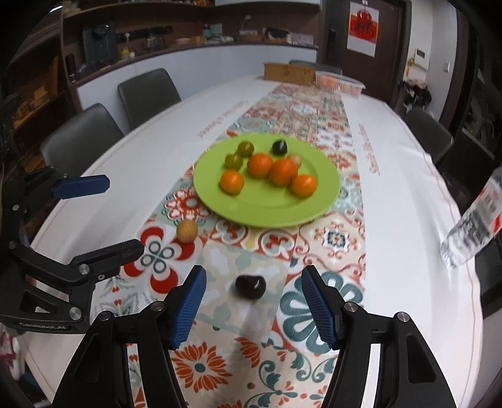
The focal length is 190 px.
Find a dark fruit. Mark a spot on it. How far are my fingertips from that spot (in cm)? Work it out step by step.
Where the fingertips would meet: pixel (255, 269), depth ≈ 12.9 cm
Dark fruit: pixel (250, 287), depth ≈ 16.7 cm
Ahead = object depth - fingertip depth = 16.7 - 12.9 = 3.8 cm
Right of the fingertips ≈ -0.5 cm
Down from the fingertips ≈ 2.8 cm
Straight-line distance = sqrt(ahead^2 + right^2 + down^2) = sqrt(3.8^2 + (-0.5)^2 + 2.8^2) = 4.7 cm
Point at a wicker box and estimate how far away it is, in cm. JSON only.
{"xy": [283, 72], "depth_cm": 76.5}
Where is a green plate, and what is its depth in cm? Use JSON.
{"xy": [262, 204], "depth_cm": 25.1}
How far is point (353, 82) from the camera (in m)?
0.759
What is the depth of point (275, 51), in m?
1.324
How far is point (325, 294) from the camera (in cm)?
8.9
